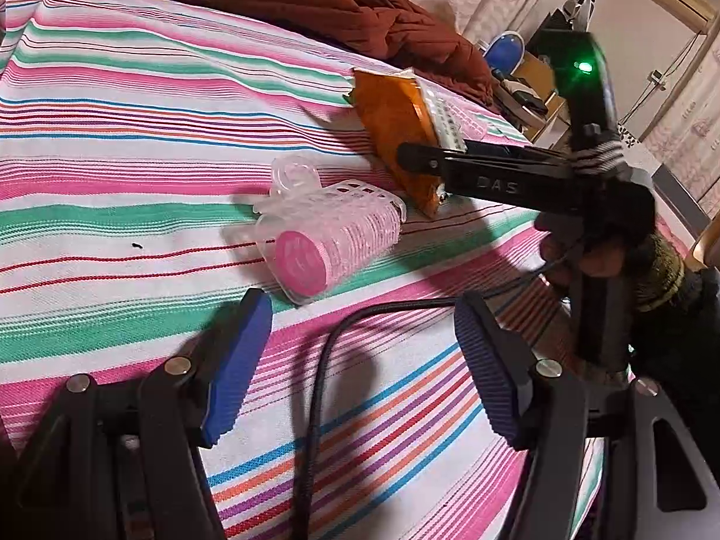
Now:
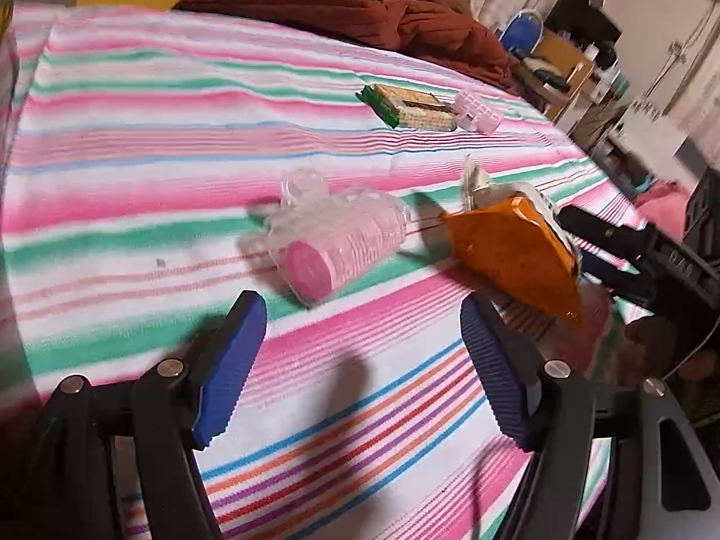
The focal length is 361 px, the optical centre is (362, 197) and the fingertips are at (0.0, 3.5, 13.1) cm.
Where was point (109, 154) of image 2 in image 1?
[91, 129]
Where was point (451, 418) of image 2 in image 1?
[451, 426]
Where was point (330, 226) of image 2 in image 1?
[325, 218]
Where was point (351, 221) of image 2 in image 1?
[348, 215]
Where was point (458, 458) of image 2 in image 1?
[459, 470]
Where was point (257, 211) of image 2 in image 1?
[242, 201]
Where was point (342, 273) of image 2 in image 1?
[337, 268]
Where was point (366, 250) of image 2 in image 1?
[362, 245]
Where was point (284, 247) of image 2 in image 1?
[273, 238]
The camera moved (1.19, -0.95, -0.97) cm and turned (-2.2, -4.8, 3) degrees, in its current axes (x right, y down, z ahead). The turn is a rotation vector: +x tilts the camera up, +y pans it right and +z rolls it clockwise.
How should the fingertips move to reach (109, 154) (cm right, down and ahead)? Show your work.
In image 1: (91, 129)
Lens distortion: too large to triangulate
Depth ≈ 15.5 cm
Right of the camera ≈ -13.3 cm
Down from the camera ≈ -2.3 cm
From the fingertips = (right, down, depth) − fingertips = (-13.3, -2.3, 15.5) − (0.0, 3.5, 13.1) = (-13.3, -5.8, 2.4) cm
Between the fingers? no
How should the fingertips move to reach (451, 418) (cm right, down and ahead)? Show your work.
In image 1: (451, 426)
Lens distortion: significant, but it mostly cancels in the depth
Without the rotation = (451, 426) rotated by (2.2, 4.8, -3) degrees = (493, 407)
Parallax in x = 493 − 451 = 42 px
Pixels from centre = 493 − 362 = 131 px
Depth = (focal length × move right − pixels from centre × move ahead) ÷ parallax = (361 × 1.19 − 131 × (-0.97)) ÷ 42 = (429.59 − (-127.07)) ÷ 42 = 556.66 ÷ 42 = 13.3 cm
Right of the camera ≈ 3.9 cm
Down from the camera ≈ 9.6 cm
From the fingertips = (right, down, depth) − fingertips = (3.9, 9.6, 13.3) − (0.0, 3.5, 13.1) = (3.9, 6.1, 0.2) cm
Between the fingers? no
